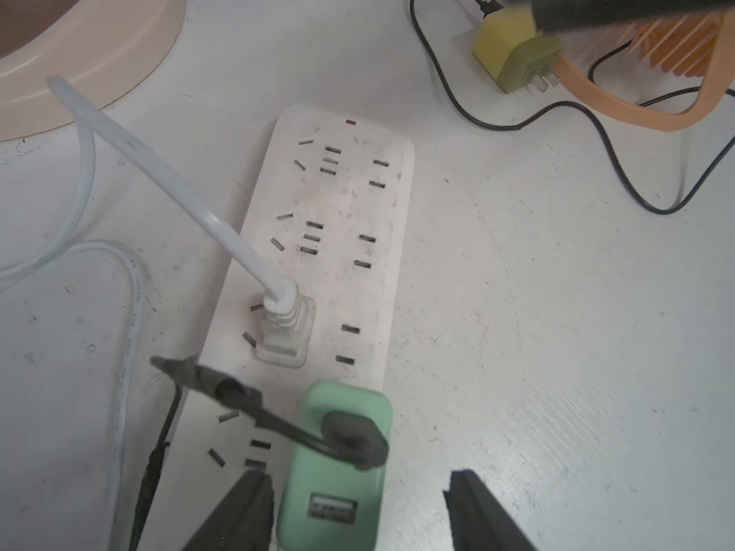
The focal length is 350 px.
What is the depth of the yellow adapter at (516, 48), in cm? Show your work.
Physical size ≈ 5.4 cm
Opposite edges: (488, 14), (539, 76)
Apparent size = √((539 − 488)² + (76 − 14)²) = 80 px
Distance = focal length × physical size ÷ apparent size = 350 × 5.4 ÷ 80 = 23.6 cm
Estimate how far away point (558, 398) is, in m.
0.180
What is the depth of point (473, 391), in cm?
17.6
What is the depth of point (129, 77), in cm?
20.6
